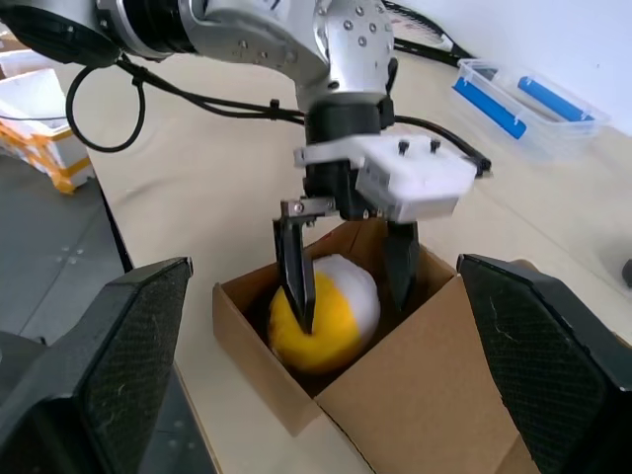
How far is the yellow plush located at (324, 314) from where the picture was taken? No need to be exact. Write numbers in words.
twenty-three centimetres
What's the depth to pixel (490, 333)? No need to be exact. Write numbers in words.
nine centimetres
If I'm looking through this camera, how far away is pixel (274, 384)? No need to be exact. Write numbers in words.
twenty-two centimetres
How far away from the viewer does pixel (290, 48) sit? No need to be exact. Write numbers in words.
twenty-one centimetres
Guess how far pixel (286, 221) is from the lens. No need to be exact. Write numbers in words.
twenty-two centimetres
What's the extra depth of pixel (460, 46) beyond pixel (323, 288)? No need to be exact. Write numbers in words.
fifty-eight centimetres
Does pixel (335, 280) fall at a range of less than 40 centimetres from the camera?
yes
